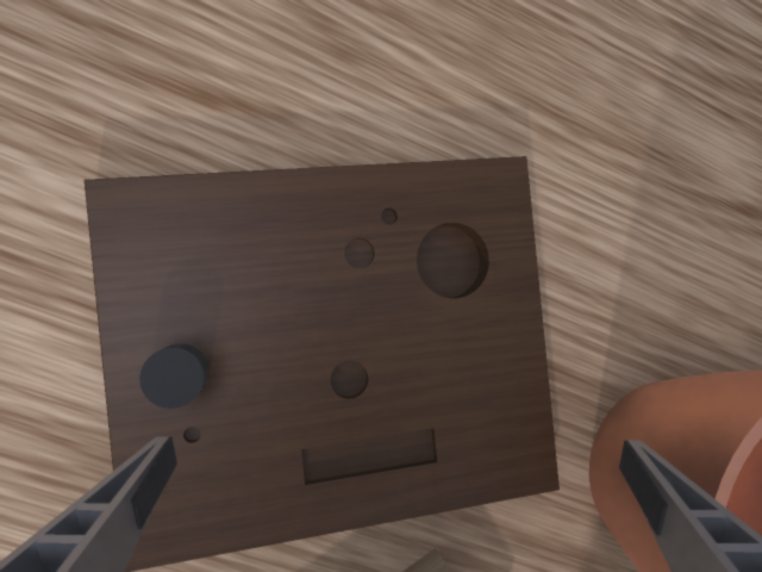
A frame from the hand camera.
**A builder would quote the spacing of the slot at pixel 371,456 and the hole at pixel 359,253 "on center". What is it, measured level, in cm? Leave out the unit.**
7.5

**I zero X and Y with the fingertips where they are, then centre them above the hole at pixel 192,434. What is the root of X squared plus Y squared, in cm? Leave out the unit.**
5.5

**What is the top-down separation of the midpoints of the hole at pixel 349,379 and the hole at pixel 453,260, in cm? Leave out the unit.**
6.0

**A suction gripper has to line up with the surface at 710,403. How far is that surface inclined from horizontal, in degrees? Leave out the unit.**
82

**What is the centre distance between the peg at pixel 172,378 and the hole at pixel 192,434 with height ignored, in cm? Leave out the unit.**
2.2

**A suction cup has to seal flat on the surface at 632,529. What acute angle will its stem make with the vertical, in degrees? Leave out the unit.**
79

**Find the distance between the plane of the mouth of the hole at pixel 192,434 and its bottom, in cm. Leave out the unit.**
0.3

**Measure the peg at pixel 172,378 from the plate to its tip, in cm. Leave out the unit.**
1.5

